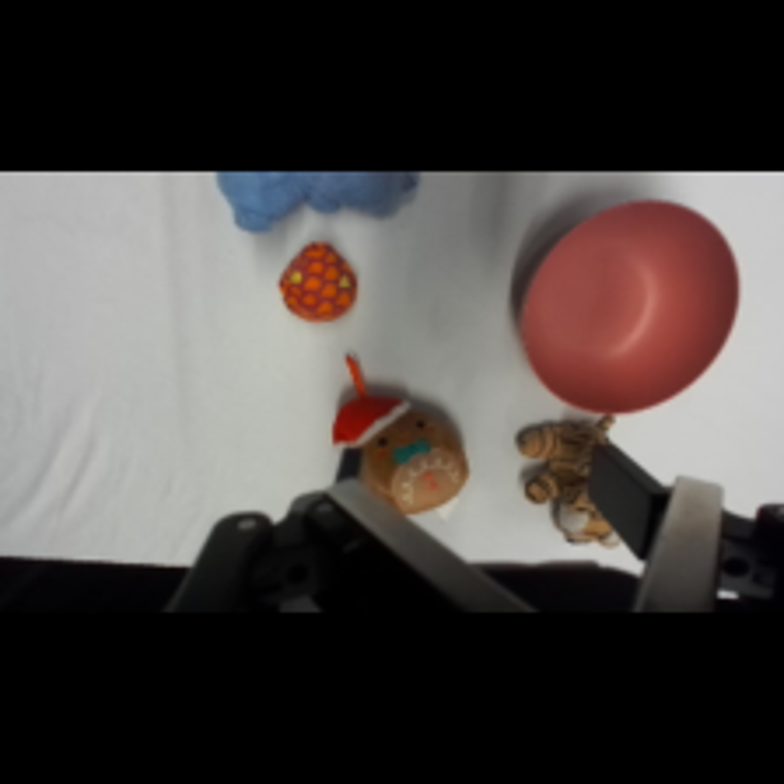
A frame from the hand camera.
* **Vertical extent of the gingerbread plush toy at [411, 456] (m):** 0.08
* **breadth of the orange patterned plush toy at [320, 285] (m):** 0.06
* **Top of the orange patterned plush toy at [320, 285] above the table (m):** 0.05
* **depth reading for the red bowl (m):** 0.39
